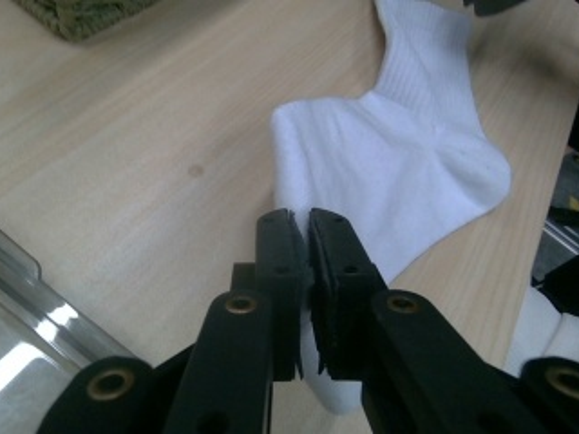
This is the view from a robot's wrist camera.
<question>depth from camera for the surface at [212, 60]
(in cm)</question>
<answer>Roughly 18.5 cm.</answer>
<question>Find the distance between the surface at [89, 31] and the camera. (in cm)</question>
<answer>Roughly 16.3 cm.</answer>
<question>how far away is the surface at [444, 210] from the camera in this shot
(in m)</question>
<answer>Roughly 0.194 m.</answer>
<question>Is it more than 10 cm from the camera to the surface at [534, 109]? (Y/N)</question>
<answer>Y.</answer>
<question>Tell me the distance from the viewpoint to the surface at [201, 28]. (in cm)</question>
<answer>Roughly 19.2 cm.</answer>
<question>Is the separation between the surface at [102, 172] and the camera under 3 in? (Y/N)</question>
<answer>N.</answer>
